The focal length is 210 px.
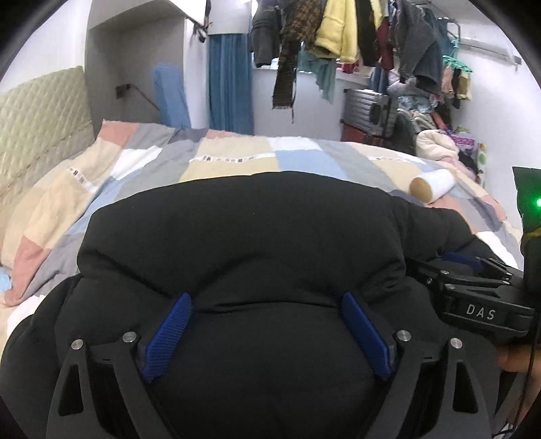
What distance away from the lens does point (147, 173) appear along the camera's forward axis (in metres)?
0.46

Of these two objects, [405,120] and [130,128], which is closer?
[130,128]

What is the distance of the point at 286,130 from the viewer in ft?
6.56

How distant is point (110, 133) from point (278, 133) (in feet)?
5.87

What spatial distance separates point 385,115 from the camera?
1363 mm

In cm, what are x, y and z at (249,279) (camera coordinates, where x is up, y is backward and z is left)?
(-2.3, -10.7, 1.0)

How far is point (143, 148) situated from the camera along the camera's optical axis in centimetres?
59.6

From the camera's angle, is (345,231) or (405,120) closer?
(345,231)

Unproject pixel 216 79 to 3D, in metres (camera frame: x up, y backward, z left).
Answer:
(1.424, -1.454, 0.474)

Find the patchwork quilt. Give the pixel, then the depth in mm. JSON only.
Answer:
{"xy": [237, 159], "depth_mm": 538}

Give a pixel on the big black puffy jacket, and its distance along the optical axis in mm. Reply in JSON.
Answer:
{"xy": [243, 236], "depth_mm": 110}

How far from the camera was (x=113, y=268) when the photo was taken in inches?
3.88

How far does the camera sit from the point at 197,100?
1.24 meters

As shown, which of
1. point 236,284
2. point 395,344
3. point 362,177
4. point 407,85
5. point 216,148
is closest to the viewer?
point 395,344

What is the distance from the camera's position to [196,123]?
1.31 meters

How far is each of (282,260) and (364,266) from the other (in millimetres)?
49

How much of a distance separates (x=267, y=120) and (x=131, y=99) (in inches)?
54.13

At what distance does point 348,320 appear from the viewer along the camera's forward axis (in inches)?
3.65

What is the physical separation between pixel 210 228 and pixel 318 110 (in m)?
2.26
